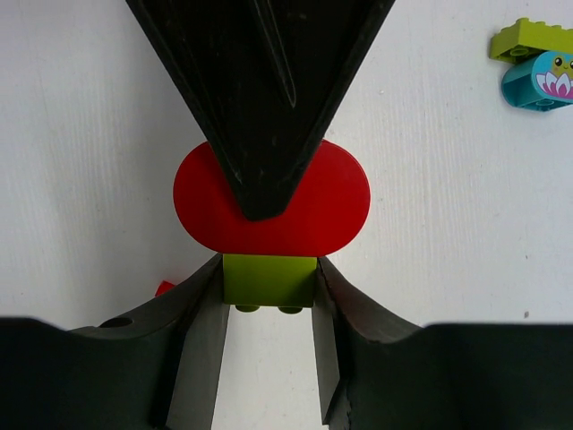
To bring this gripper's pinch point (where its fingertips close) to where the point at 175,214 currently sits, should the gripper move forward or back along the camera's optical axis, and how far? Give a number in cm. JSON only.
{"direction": "forward", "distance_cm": 12.1}

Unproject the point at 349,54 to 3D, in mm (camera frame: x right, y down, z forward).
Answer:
(15, -39, 81)

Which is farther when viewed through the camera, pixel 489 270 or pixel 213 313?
pixel 489 270

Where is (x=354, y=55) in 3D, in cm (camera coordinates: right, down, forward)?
(1.6, -3.8, 8.1)

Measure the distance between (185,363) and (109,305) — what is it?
8.61 inches

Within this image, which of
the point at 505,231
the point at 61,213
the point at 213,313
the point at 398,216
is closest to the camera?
the point at 213,313

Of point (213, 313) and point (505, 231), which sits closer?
point (213, 313)

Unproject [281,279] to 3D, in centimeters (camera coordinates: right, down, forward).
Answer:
(-0.2, 2.0, 12.3)

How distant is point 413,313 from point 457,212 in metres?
0.099

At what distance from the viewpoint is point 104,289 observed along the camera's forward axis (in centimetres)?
26.4

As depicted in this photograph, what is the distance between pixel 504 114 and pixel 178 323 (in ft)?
1.143

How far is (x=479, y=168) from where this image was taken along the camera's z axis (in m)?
0.316

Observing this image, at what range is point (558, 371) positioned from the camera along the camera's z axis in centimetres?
3.1

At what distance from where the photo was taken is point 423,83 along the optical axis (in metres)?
0.301

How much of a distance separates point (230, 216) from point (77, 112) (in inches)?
8.23

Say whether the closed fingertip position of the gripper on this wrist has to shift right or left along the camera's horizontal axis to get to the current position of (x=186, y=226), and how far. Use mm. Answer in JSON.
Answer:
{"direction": "left", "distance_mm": 26}

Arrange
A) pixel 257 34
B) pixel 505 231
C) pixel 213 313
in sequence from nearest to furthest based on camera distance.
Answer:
pixel 257 34, pixel 213 313, pixel 505 231

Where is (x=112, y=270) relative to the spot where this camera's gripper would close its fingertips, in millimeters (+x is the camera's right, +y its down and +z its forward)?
(-126, 21, 115)

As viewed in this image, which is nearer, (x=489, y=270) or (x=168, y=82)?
(x=168, y=82)

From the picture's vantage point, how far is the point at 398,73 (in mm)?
296

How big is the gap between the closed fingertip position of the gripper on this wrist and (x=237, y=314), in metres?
0.150

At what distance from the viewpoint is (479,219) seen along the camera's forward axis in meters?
0.319

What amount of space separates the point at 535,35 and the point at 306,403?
0.360m

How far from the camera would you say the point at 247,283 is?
0.405 feet

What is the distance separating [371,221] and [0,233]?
28.3cm

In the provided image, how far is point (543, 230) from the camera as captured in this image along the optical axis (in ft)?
1.089

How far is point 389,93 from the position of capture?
29.6 centimetres
